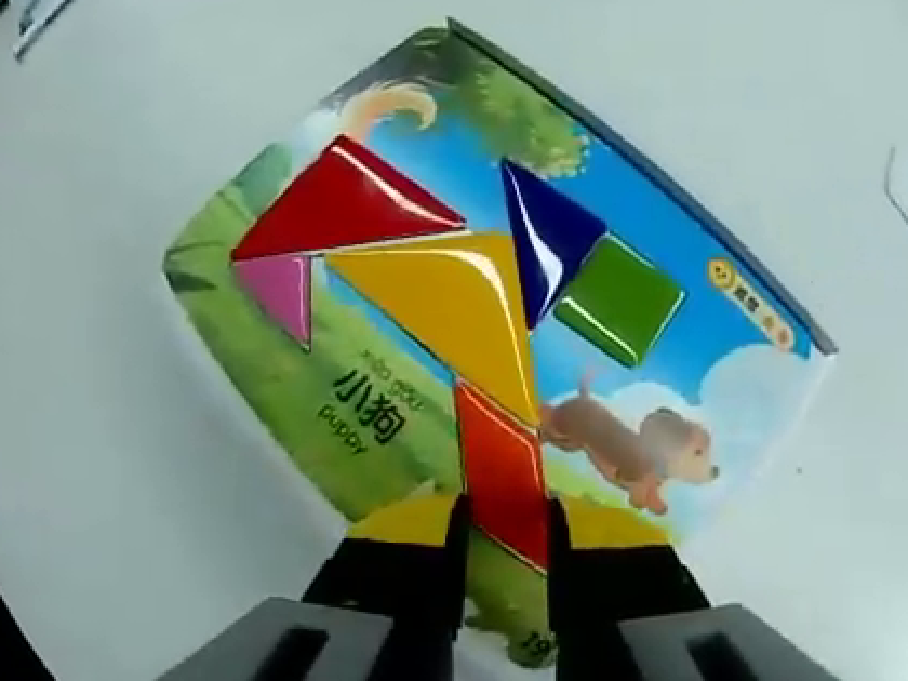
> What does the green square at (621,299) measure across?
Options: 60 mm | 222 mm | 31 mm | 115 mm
31 mm
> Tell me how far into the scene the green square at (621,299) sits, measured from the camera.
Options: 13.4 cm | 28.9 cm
13.4 cm
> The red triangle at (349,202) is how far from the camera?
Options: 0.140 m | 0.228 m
0.140 m
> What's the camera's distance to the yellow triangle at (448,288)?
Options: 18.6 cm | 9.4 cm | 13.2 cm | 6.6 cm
13.2 cm
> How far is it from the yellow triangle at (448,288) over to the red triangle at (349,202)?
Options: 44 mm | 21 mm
44 mm
